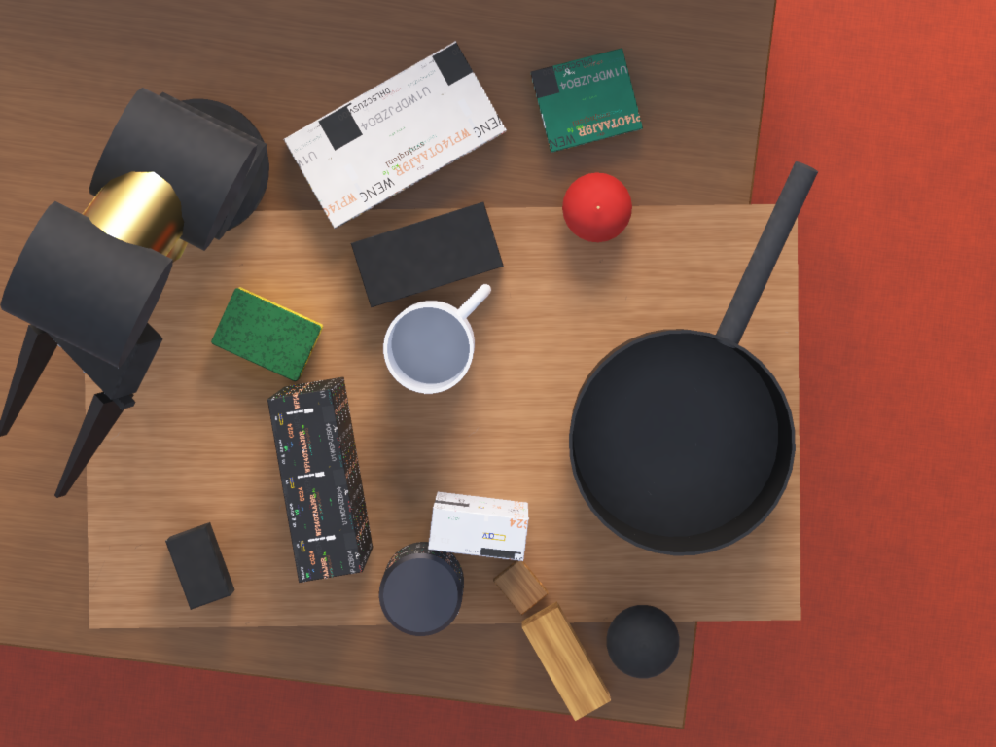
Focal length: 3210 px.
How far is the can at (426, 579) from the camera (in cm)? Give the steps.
Actual size ~ 7.8 cm
Edge pixels: (402, 631), (440, 551)
Size in pixels = sqrt((440 - 402)**2 + (631 - 551)**2) = 89 px
Distance = focal length * actual size / size in pixels = 3210 * 7.8 / 89 = 281.3 cm
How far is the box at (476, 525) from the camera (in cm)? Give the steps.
Actual size ~ 8.2 cm
Edge pixels: (432, 520), (526, 532)
Size in pixels = sqrt((526 - 432)**2 + (532 - 520)**2) = 95 px
Distance = focal length * actual size / size in pixels = 3210 * 8.2 / 95 = 277.1 cm
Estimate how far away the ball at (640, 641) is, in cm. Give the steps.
Actual size ~ 6.6 cm
Edge pixels: (606, 641), (679, 641)
Size in pixels = 679 - 606 = 73 px
Distance = focal length * actual size / size in pixels = 3210 * 6.6 / 73 = 290.2 cm
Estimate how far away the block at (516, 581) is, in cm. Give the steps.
Actual size ~ 4.2 cm
Edge pixels: (506, 568), (534, 603)
Size in pixels = sqrt((534 - 506)**2 + (603 - 568)**2) = 45 px
Distance = focal length * actual size / size in pixels = 3210 * 4.2 / 45 = 299.6 cm
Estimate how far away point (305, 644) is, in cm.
295.5
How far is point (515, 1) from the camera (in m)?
2.93
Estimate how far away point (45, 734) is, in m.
3.57
